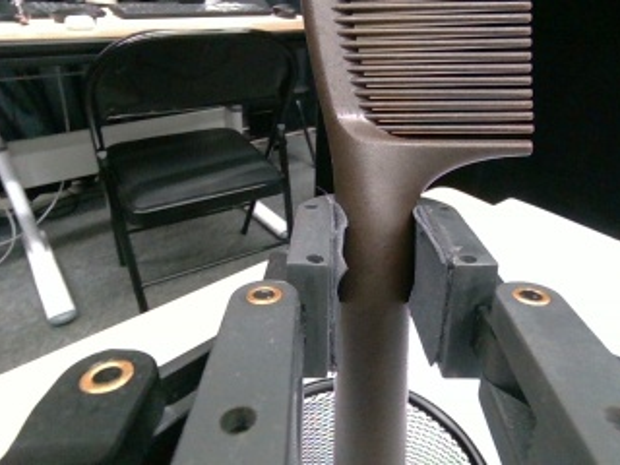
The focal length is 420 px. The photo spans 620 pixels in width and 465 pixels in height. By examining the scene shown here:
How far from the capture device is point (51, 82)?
152.4 centimetres

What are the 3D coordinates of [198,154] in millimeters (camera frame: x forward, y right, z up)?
(1192, -305, 217)

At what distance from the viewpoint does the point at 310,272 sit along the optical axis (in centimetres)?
7.9

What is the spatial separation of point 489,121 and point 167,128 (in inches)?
59.66

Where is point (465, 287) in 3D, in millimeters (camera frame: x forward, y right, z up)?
(77, 30, -10)

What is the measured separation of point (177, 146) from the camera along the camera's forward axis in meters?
1.228

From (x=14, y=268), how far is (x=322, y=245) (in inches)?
66.07

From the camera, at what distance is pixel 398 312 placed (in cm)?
10.2

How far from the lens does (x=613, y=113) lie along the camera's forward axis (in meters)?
0.830

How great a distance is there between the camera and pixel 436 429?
155 mm

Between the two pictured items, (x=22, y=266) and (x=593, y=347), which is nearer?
(x=593, y=347)

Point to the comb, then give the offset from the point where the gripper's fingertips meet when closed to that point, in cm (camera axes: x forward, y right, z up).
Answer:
(390,146), offset (-1.6, -0.1, 2.7)

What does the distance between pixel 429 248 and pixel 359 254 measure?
0.060ft

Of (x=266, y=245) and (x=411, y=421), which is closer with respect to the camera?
(x=411, y=421)

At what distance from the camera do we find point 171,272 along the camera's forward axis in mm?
1425

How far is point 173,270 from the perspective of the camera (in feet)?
4.697

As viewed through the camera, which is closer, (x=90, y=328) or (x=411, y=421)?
(x=411, y=421)

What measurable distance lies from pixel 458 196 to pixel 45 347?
1.153 meters

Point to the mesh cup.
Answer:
(322,433)
